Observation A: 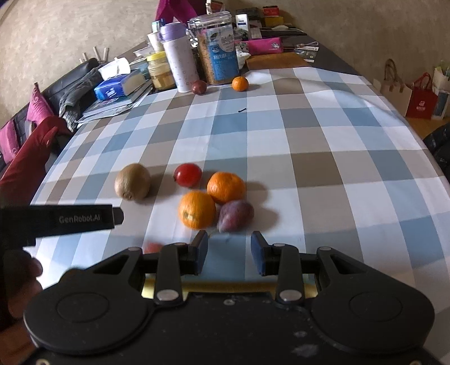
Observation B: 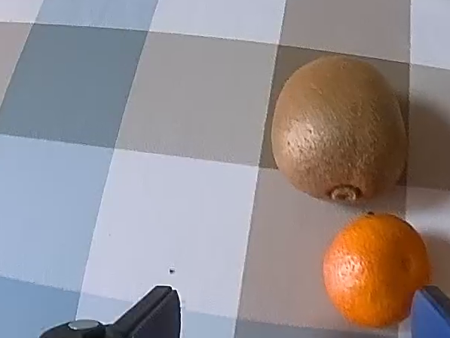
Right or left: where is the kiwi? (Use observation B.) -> right
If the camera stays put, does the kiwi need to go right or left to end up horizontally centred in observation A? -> right
